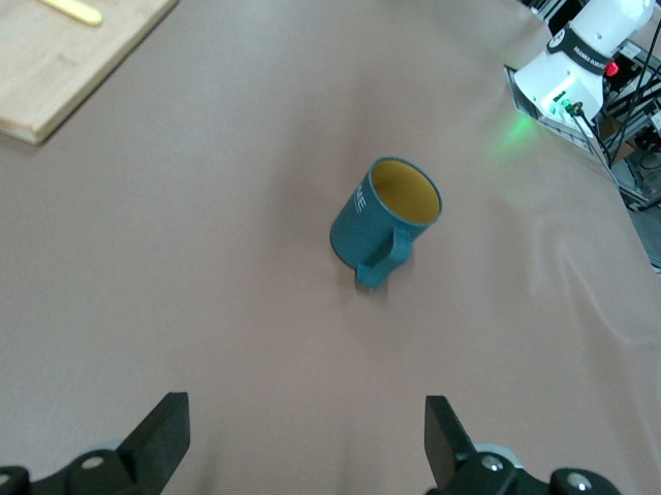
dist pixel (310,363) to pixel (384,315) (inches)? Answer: 3.9 inches
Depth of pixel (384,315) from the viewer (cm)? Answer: 40.5 centimeters
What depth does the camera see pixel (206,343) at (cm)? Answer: 31.5 centimeters
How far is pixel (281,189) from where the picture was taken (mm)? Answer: 437 millimeters
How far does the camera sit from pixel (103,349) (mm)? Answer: 282 millimeters
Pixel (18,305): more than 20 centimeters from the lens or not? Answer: yes
